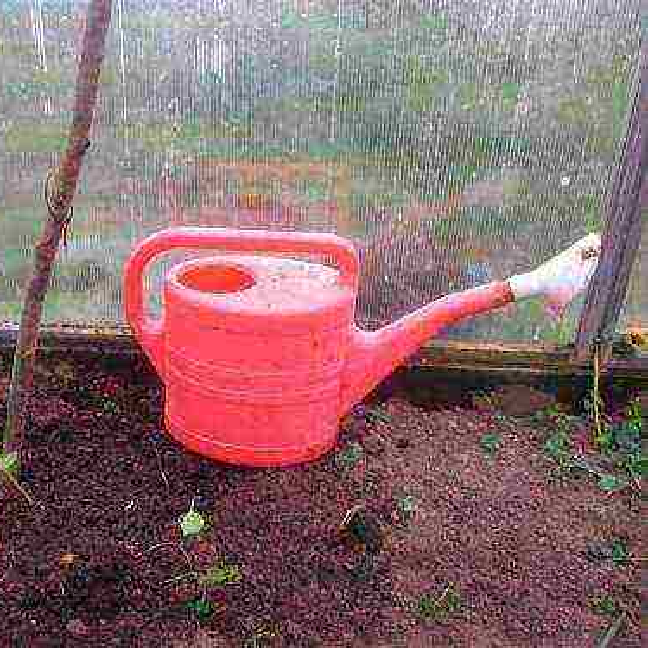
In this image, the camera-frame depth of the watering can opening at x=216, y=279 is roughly 1.58 meters.
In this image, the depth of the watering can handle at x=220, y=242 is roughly 1.46 meters.
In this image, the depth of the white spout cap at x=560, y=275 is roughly 1.43 meters.
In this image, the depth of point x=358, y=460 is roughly 1.61 meters.
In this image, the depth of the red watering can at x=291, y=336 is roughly 1.46 meters.
